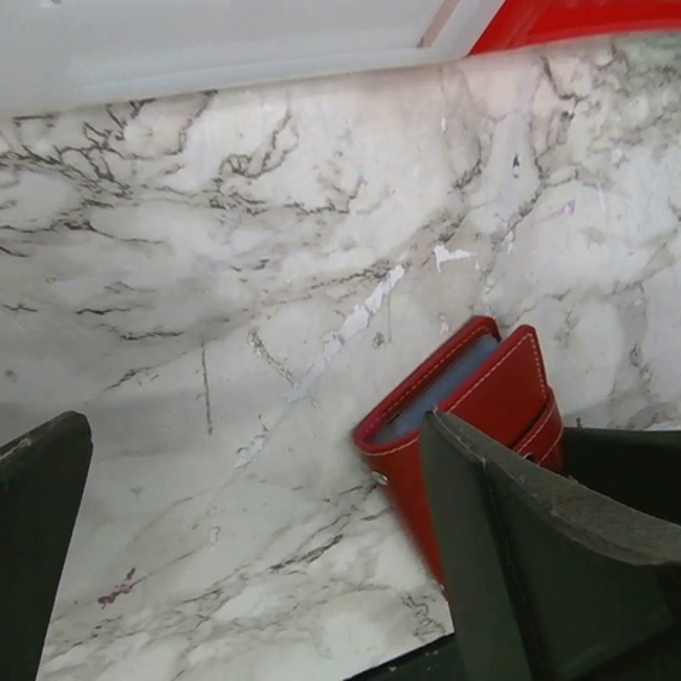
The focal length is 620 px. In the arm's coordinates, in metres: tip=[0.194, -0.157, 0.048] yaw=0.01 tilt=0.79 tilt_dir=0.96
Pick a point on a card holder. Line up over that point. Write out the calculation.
Card holder: pixel (483, 369)
Going straight down, the gripper lands at: (194, 382)
Offset right in the image ≈ 0.104 m
Offset up in the image ≈ -0.007 m, ignoring height (the point only appears above the landing spot because of the viewpoint)
Image right, in the arm's axes = (cos(yaw), sin(yaw)) = (cos(0.01), sin(0.01)) = (1.000, 0.010)
Image up, in the arm's axes = (-sin(yaw), cos(yaw)) = (-0.010, 1.000)
Move = offset right · image right + offset up · image up = 0.104 · (1.000, 0.010) + (-0.007) · (-0.010, 1.000) = (0.104, -0.006) m
Goal = tip + move = (0.194, -0.157) + (0.104, -0.006) = (0.298, -0.163) m
Length of the move = √(0.104² + (-0.006)²) = 0.104 m
Already lined up (within 0.02 m)? 0.104 ≥ 0.02, so no
